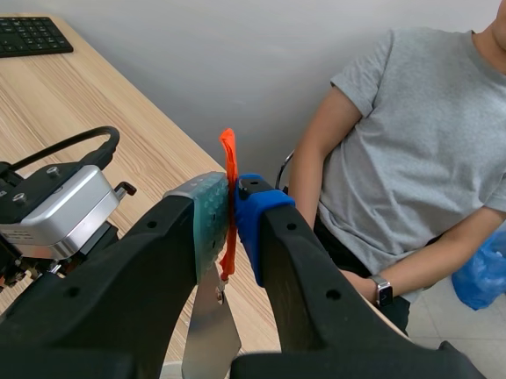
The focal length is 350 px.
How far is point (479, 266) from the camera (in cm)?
165.3
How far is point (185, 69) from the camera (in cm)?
90.9
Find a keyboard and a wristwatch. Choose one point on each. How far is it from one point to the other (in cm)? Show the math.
Keyboard: pixel (5, 36), depth ≈ 64.8 cm
Wristwatch: pixel (384, 286), depth ≈ 70.8 cm
Gap across the image ≈ 89.3 cm
Depth gap = 70.8 - 64.8 = 6.0 cm
Straight-line distance = √(gap across the image² + depth gap²) = √(89.3² + 6.0²) = 89.5 cm
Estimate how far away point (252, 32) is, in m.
0.853
